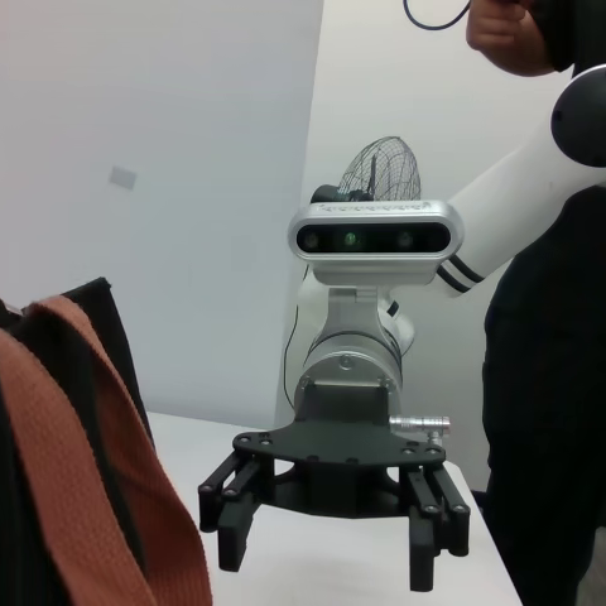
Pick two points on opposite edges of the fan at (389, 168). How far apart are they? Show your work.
Actual span ≈ 20.7 cm
Edge pixels: (347, 168), (417, 168)
Span in the image = 417 − 347 = 70 px
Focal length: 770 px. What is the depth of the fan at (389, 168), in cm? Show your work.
Distance from the camera = focal length × actual span ÷ span in the image = 770 × 20.7 ÷ 70 = 227.7 cm
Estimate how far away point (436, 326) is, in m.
2.338
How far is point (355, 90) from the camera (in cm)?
225.8
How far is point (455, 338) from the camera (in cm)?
233.5
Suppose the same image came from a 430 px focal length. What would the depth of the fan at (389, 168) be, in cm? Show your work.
Distance from the camera = focal length × actual span ÷ span in the image = 430 × 20.7 ÷ 70 = 127.2 cm
